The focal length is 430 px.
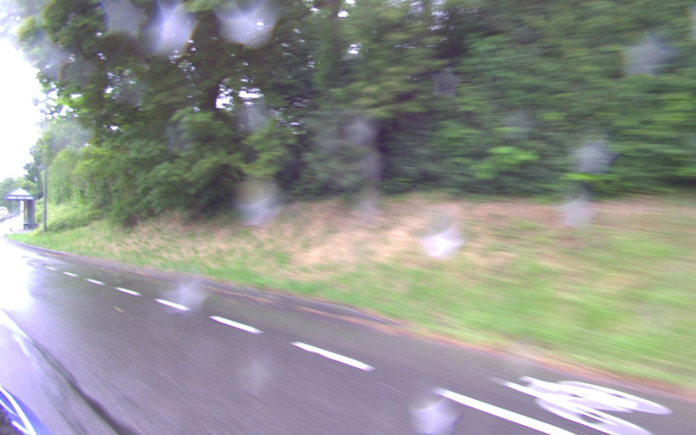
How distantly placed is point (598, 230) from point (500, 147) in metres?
2.24

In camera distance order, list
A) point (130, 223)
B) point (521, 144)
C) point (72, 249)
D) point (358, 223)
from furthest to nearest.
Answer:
point (130, 223) → point (72, 249) → point (358, 223) → point (521, 144)

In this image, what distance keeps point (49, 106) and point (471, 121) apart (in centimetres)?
1970

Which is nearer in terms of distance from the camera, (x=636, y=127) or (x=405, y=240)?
(x=636, y=127)

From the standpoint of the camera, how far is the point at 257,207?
1299 cm

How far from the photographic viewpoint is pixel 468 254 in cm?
678

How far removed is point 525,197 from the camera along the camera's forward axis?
24.9 feet

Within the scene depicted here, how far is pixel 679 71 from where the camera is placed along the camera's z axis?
5773 millimetres

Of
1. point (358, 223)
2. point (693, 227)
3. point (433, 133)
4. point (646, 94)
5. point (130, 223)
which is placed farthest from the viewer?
point (130, 223)

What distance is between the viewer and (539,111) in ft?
23.6

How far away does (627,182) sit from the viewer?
21.1ft

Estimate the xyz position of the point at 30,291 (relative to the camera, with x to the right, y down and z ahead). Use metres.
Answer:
(-6.12, 1.38, 8.66)

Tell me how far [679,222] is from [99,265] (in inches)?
589

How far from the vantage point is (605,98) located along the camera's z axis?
20.9 ft

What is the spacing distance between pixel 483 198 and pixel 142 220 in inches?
579

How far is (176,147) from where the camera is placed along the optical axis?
42.0 ft

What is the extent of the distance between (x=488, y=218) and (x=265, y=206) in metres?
7.22

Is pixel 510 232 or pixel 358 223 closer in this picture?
pixel 510 232

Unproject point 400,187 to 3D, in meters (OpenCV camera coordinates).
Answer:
(1.13, -0.64, 9.31)

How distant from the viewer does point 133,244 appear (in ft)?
49.5

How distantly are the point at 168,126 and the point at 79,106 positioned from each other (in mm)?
7217

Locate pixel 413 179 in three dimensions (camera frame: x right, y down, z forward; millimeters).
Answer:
(1406, -790, 9130)

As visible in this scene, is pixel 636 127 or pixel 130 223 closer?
pixel 636 127
